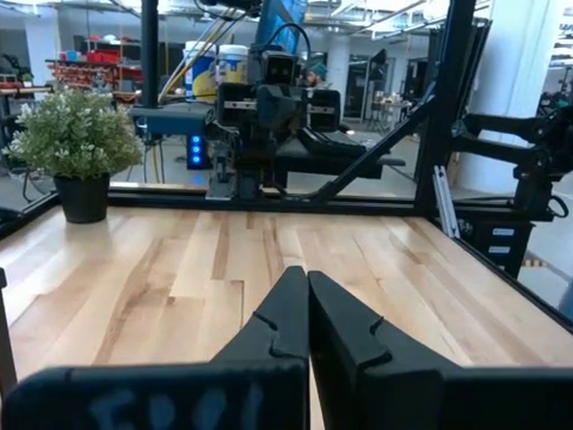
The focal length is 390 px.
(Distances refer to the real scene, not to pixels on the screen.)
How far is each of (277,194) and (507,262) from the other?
0.507 metres

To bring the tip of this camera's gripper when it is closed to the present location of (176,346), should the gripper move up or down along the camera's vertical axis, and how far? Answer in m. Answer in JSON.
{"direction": "down", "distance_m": 0.116}

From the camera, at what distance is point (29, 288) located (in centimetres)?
46.5

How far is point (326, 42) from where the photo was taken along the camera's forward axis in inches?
159.84

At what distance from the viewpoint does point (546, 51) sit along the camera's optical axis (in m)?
3.462

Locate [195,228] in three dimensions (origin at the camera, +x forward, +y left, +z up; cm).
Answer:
(65.8, 15.7, -2.4)

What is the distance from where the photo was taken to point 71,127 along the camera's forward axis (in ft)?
1.942

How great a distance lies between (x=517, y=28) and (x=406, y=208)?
11.742 ft

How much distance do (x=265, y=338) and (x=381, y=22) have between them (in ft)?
14.875

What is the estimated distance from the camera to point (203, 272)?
0.528 metres

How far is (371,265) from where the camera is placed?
22.88 inches

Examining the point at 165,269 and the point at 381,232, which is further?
the point at 381,232

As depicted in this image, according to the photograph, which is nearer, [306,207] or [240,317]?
[240,317]

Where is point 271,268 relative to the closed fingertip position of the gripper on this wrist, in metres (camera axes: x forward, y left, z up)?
(0.444, 0.029, -0.056)

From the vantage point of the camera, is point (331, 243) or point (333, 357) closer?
point (333, 357)

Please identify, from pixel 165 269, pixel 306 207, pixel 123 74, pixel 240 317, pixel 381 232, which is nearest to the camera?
pixel 240 317

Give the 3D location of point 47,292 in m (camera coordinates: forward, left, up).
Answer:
(0.460, 0.293, -0.094)

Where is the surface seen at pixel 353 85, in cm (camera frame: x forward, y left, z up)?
(417.8, -72.1, 139.0)

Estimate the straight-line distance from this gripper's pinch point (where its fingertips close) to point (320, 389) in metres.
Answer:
0.030

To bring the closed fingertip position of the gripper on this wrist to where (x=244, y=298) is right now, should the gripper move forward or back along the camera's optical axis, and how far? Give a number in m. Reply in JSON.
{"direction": "forward", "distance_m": 0.371}

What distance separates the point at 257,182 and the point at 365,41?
3.859m

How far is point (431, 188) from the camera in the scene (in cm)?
77.6

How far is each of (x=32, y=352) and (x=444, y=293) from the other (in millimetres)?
489

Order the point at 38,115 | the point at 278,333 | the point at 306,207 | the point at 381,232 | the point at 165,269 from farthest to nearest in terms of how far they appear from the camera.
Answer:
the point at 306,207
the point at 381,232
the point at 38,115
the point at 165,269
the point at 278,333

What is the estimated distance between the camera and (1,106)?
12.116 feet

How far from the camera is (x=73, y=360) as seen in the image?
36.3 cm

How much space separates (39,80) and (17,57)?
0.955ft
